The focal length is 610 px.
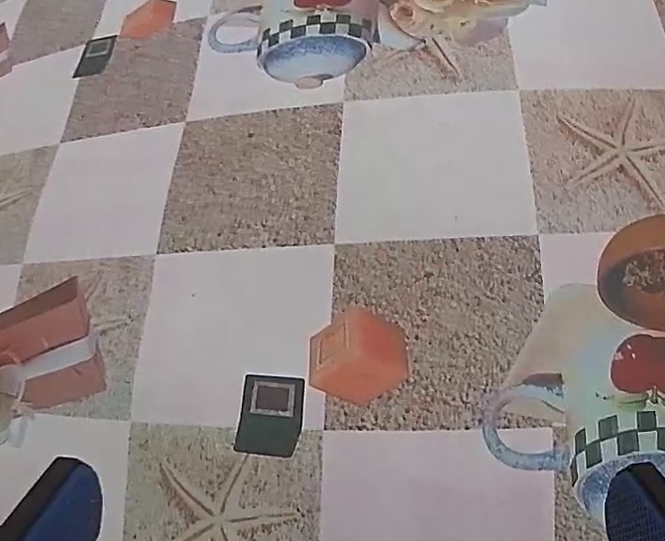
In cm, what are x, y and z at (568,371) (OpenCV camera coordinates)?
(7.0, 3.0, 16.9)

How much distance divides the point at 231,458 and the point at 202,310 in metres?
0.052

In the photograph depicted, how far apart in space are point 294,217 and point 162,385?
0.240ft

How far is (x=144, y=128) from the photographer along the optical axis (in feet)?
0.816

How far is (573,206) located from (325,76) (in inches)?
4.37

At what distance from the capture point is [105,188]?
9.42 inches

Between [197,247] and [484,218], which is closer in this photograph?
[484,218]

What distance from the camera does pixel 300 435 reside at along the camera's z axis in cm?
17.9

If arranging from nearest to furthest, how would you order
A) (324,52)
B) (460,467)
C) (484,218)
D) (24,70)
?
(460,467), (484,218), (324,52), (24,70)

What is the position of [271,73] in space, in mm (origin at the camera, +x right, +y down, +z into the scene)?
(-26, -82, 245)

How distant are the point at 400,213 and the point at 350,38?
89mm

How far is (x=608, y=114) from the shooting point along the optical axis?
202mm

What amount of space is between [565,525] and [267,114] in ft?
0.598

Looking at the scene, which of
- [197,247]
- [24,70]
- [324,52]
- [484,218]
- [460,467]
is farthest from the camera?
[24,70]

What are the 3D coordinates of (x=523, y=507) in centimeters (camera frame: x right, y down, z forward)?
(5.3, 6.6, 15.6)

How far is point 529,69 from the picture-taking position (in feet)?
0.712

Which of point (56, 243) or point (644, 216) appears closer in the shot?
point (644, 216)

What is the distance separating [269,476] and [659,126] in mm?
181

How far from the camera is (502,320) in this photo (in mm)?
181

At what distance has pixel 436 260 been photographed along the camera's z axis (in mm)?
193

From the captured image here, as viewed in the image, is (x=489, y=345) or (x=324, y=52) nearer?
(x=489, y=345)

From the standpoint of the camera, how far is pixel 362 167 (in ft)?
0.704

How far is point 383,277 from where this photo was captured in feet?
0.641
